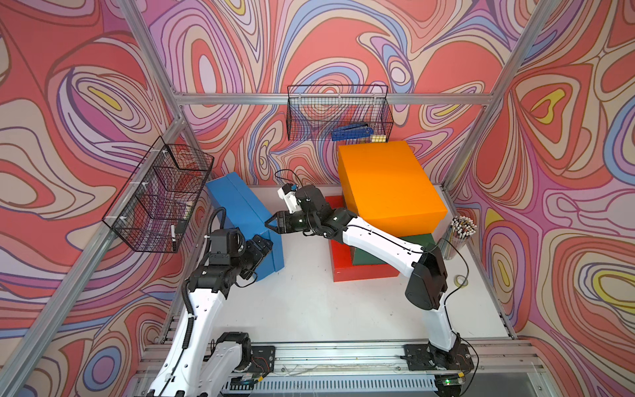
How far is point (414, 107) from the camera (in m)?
0.97
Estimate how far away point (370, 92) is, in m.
0.92
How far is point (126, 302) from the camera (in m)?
0.70
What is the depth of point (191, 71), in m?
0.85
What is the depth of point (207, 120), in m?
0.99
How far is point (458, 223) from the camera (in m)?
0.86
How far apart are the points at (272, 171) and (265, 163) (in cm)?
5.7
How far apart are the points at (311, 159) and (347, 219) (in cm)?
62.1
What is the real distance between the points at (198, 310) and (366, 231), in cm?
38.8
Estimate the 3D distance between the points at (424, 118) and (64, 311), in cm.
123.9
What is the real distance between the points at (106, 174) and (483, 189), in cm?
128.2
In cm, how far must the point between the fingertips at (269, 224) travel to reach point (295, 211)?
11.2
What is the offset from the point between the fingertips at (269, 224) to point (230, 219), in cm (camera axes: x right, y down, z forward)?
-12.5, -1.6, 0.0
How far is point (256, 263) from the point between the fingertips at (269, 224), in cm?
13.8
